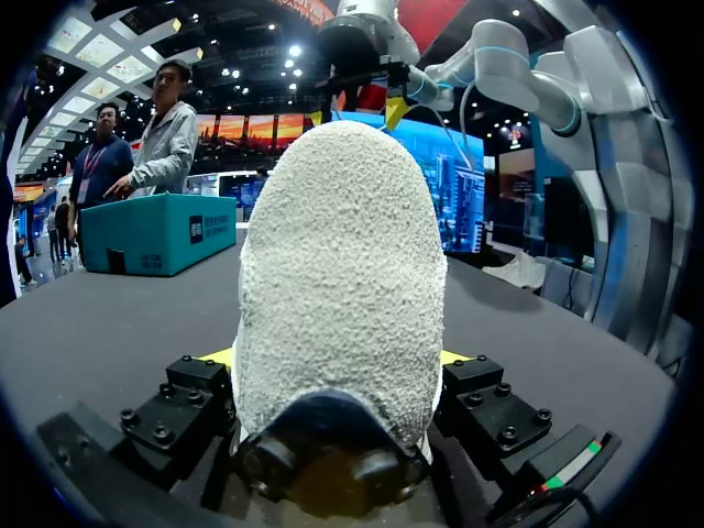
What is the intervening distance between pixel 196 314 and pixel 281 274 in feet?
0.713

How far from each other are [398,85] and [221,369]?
304 mm

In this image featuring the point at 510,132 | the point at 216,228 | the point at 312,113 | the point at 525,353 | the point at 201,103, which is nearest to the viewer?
the point at 525,353

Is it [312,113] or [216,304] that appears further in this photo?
[312,113]

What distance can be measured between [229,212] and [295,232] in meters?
0.616

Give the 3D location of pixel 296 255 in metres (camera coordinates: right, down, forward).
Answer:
(-0.012, -0.002, 0.057)

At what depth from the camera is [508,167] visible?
381.4cm

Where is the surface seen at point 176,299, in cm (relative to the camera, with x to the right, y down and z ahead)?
(-21.3, 4.6, 23.6)

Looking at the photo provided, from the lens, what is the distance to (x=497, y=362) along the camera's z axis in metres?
0.146

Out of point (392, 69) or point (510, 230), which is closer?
point (392, 69)

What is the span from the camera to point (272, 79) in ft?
12.349

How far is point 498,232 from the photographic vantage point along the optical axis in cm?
428.3

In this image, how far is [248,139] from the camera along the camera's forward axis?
4.606 m

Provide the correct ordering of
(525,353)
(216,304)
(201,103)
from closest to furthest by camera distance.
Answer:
(525,353), (216,304), (201,103)

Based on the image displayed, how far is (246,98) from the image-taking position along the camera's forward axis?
13.949 feet

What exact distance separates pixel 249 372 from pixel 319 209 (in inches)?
1.85

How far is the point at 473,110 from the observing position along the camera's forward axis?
12.776 feet

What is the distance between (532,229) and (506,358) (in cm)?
230.7

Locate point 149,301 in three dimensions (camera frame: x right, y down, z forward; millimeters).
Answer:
(-249, 49, 215)

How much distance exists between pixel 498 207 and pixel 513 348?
5367 mm

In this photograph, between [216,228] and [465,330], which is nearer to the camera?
[465,330]

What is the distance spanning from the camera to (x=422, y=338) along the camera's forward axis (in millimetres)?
56

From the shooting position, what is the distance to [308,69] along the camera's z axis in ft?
11.779
